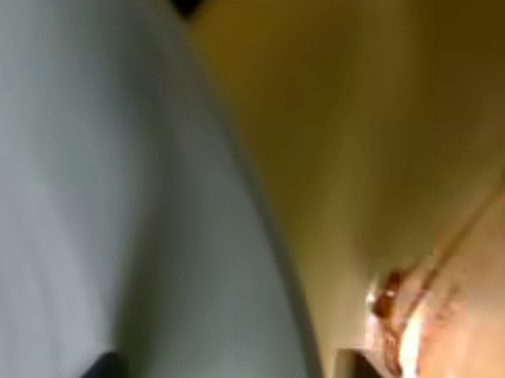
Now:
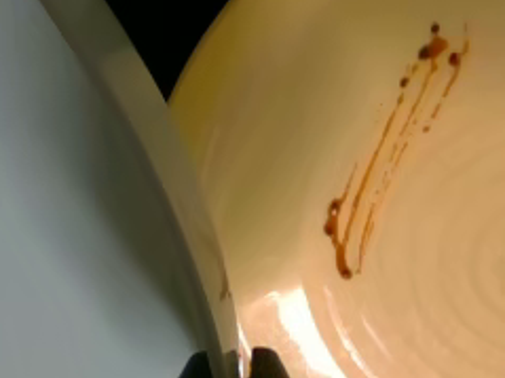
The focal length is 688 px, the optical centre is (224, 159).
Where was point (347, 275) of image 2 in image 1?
[399, 373]
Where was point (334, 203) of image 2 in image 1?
[395, 276]
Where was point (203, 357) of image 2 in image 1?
on the gripper
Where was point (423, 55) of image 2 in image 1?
out of view
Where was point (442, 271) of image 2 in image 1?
out of view
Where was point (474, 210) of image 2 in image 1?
out of view
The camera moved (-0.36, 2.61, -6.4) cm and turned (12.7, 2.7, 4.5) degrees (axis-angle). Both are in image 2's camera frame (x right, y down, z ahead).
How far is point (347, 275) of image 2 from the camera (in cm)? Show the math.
Same point in image 1: (399, 373)
Lens distortion: small
Without the rotation = (399, 373) rotated by (-12.7, -2.7, -4.5) degrees = (404, 537)
Parallax in y = 537 - 275 = 262 px
Pixels from centre = 537 - 159 = 378 px
Depth = (focal length × move down - pixels from centre × move ahead) / parallax = (688 × 2.61 - 378 × (-6.4)) / 262 = (1795.68 - (-2419.2)) / 262 = 4214.88 / 262 = 16.1 cm
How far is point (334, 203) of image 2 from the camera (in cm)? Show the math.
Same point in image 1: (395, 276)
Lens distortion: small
Without the rotation = (395, 276) rotated by (-12.7, -2.7, -4.5) degrees = (386, 426)
Parallax in y = 426 - 203 = 223 px
Pixels from centre = 426 - 159 = 267 px
Depth = (focal length × move down - pixels from centre × move ahead) / parallax = (688 × 2.61 - 267 × (-6.4)) / 223 = (1795.68 - (-1708.8)) / 223 = 3504.48 / 223 = 15.7 cm
